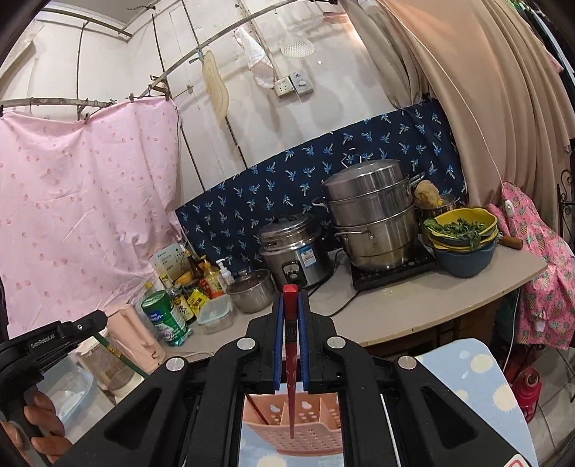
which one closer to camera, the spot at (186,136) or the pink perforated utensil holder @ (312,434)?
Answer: pink perforated utensil holder @ (312,434)
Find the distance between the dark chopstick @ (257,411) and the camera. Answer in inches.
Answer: 12.2
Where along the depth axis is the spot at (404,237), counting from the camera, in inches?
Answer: 24.9
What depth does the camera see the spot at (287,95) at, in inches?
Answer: 39.5
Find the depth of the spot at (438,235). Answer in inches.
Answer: 20.9
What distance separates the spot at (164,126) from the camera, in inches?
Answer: 41.0
